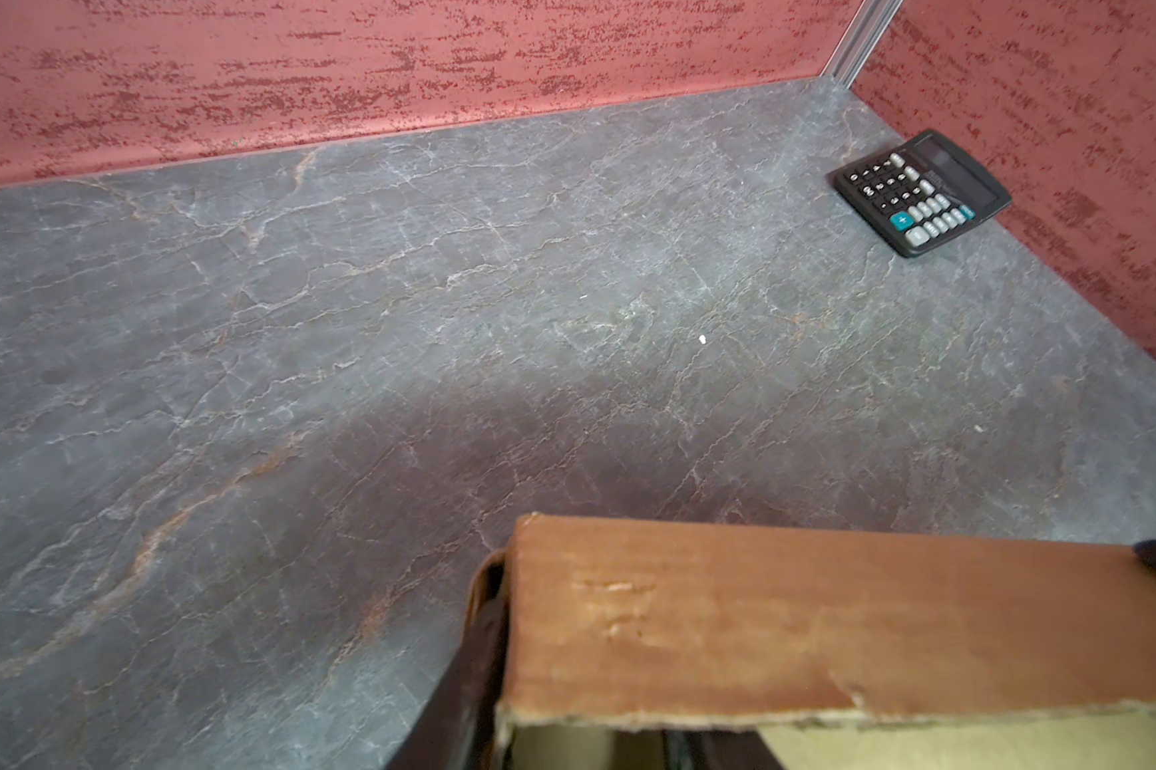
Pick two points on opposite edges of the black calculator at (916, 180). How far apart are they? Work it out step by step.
Actual span ≈ 12.1 cm
Opposite edges: (897, 147), (950, 240)
Span in the image = sqrt((950 - 897)^2 + (240 - 147)^2) = 107 px
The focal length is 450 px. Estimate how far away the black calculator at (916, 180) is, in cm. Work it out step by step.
Distance = focal length * actual span / span in the image = 450 * 12.1 / 107 = 50.9 cm
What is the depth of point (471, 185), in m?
0.389
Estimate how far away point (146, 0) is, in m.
0.289
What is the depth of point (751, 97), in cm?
56.1
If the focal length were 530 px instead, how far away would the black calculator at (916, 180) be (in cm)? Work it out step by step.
Distance = focal length * actual span / span in the image = 530 * 12.1 / 107 = 59.9 cm
